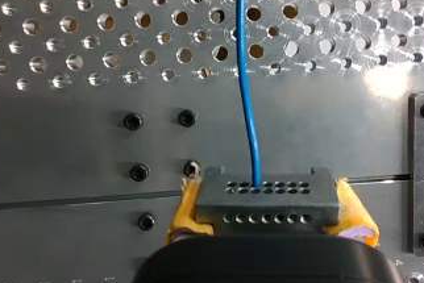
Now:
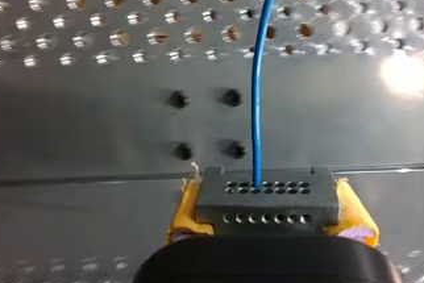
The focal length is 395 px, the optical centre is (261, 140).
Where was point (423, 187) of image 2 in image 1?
[375, 199]
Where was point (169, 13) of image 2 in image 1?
[122, 37]
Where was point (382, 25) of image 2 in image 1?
[329, 45]
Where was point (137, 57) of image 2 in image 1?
[92, 80]
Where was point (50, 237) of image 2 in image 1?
[8, 260]
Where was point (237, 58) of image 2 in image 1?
[190, 79]
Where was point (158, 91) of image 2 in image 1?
[112, 113]
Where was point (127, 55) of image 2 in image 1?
[83, 79]
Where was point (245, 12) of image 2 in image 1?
[196, 35]
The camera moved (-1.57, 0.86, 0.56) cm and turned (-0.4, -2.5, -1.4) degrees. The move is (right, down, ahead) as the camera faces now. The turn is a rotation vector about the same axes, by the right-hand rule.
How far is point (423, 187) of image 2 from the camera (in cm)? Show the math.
In image 1: (375, 199)
Lens distortion: small
Corrected for the turn = (375, 199) rotated by (0.4, 2.5, 1.4) degrees = (392, 200)
Shift in x = 392 - 423 = -31 px
Pixels from centre = 392 - 261 = 131 px
Depth = (focal length × move right - pixels from centre × move ahead) / shift = (395 × (-1.57) - 131 × 0.56) / (-31) = (-620.15 - 73.36) / (-31) = -693.51 / (-31) = 22.4 cm
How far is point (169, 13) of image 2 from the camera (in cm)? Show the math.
In image 1: (122, 37)
Lens distortion: small
Corrected for the turn = (122, 37) rotated by (0.4, 2.5, 1.4) degrees = (143, 32)
Shift in x = 143 - 169 = -26 px
Pixels from centre = 143 - 261 = -118 px
Depth = (focal length × move right - pixels from centre × move ahead) / shift = (395 × (-1.57) - (-118) × 0.56) / (-26) = (-620.15 - (-66.08)) / (-26) = -554.07 / (-26) = 21.3 cm
